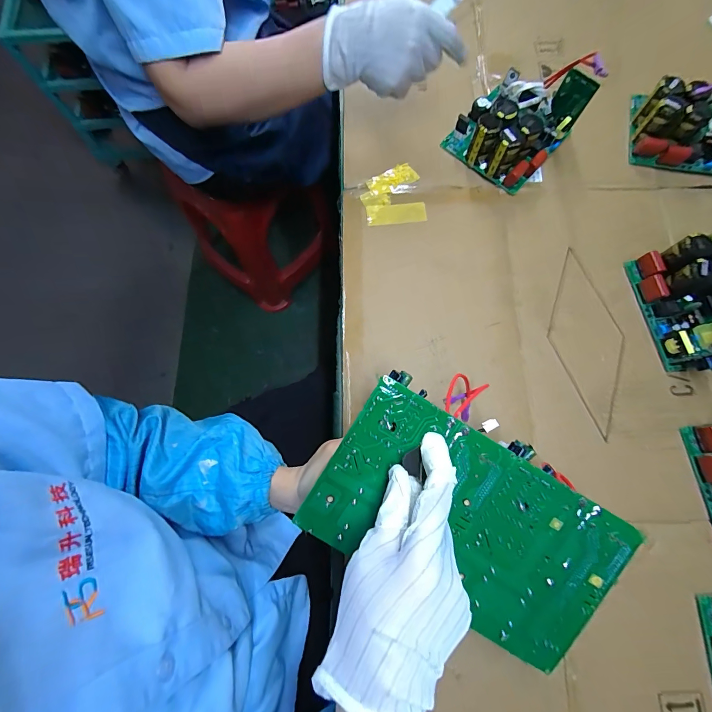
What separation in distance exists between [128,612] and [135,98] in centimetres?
66.6

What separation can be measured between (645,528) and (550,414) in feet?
0.455

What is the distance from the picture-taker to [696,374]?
0.399 meters

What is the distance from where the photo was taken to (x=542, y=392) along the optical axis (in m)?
0.385

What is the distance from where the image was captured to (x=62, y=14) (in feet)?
1.520

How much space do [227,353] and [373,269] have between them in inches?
36.66

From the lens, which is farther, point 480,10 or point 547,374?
point 480,10

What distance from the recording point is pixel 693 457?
0.372 m

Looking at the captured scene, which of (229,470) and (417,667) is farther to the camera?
(229,470)

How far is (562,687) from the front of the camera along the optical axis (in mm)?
317

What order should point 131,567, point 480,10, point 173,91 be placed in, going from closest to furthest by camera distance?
point 131,567
point 173,91
point 480,10

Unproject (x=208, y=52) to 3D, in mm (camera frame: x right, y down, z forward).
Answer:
(-160, -331, 382)

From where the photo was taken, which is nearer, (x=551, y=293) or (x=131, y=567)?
(x=131, y=567)

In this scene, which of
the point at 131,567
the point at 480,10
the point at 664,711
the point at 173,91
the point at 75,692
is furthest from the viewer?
the point at 480,10

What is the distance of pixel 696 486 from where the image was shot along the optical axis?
36.3cm

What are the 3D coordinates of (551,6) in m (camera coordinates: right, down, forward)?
(0.312, -0.556, 0.558)

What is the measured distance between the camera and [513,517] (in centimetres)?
27.2

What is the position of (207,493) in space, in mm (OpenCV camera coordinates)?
(-141, 131, 333)

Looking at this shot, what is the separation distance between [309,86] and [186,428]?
414 mm

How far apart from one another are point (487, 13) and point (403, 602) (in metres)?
0.797

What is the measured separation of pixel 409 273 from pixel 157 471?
1.111 feet

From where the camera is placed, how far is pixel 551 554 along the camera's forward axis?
278 millimetres

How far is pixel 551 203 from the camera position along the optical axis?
45.5cm
